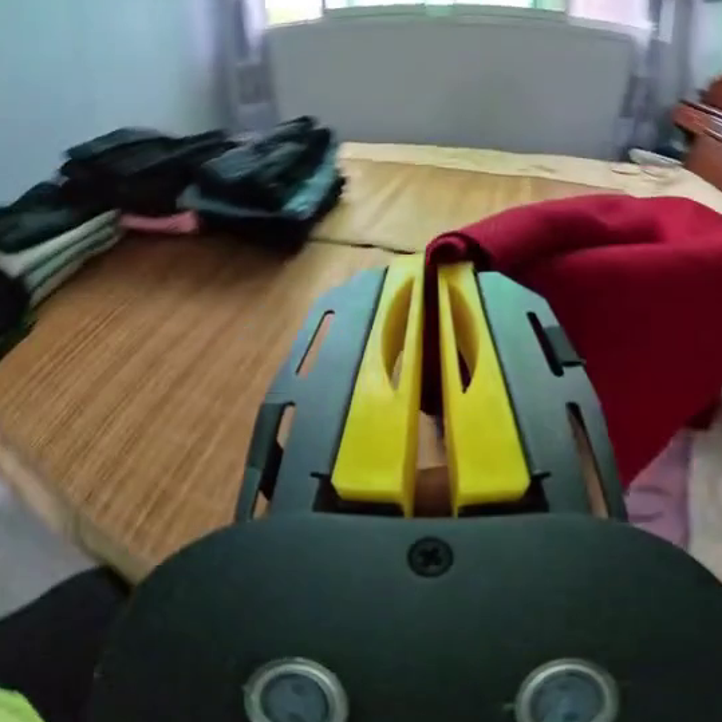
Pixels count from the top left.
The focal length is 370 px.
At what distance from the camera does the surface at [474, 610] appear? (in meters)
The depth is 0.046 m.
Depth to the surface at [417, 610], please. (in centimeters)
4.8 cm or so.
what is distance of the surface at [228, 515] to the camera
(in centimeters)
Its depth is about 40.6 cm.
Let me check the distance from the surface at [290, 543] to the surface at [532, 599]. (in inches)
Approximately 1.4 in.
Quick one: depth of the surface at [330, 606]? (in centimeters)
I'd say 5.0 cm.
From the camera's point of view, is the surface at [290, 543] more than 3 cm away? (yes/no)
Yes
